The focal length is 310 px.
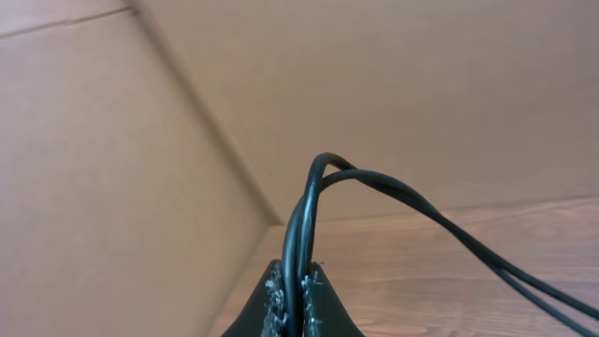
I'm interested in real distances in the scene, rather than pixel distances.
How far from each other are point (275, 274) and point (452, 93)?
0.502 meters

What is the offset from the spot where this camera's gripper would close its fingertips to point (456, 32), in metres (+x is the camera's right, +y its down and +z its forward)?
(0.226, -0.231, 0.340)

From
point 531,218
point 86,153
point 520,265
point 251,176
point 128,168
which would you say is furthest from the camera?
point 251,176

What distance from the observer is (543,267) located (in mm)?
451

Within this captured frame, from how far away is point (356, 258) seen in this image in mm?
641

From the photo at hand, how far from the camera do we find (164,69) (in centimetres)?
72.7

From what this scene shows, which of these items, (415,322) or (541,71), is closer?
(541,71)

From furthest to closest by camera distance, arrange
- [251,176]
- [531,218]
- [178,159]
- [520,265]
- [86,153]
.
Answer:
[251,176] → [178,159] → [86,153] → [531,218] → [520,265]

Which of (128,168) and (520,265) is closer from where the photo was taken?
(520,265)

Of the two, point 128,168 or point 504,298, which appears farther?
point 128,168

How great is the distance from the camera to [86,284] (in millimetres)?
523

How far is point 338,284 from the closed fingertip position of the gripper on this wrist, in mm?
556

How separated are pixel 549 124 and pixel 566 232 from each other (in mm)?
172

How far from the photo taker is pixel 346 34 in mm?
496

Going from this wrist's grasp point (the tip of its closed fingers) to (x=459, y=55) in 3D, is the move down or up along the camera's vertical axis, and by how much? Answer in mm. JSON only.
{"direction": "up", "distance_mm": 203}

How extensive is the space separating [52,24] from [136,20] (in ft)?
0.549

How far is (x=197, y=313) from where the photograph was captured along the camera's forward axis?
0.687 metres

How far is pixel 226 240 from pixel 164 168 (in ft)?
0.800

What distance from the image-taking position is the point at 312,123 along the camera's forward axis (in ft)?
2.064

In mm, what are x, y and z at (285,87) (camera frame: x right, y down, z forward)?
(-29, -161, 603)

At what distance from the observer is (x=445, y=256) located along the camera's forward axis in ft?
1.786

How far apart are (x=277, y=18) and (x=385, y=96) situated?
23.2 cm

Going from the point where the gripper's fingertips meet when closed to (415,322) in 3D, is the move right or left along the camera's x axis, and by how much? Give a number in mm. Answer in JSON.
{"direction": "right", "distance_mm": 182}

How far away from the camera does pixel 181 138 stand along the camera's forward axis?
28.89 inches

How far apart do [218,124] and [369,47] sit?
16.11 inches

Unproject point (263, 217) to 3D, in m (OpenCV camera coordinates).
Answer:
(-0.110, 0.144, 0.905)

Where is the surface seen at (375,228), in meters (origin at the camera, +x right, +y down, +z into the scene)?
(0.169, 0.134, 0.682)
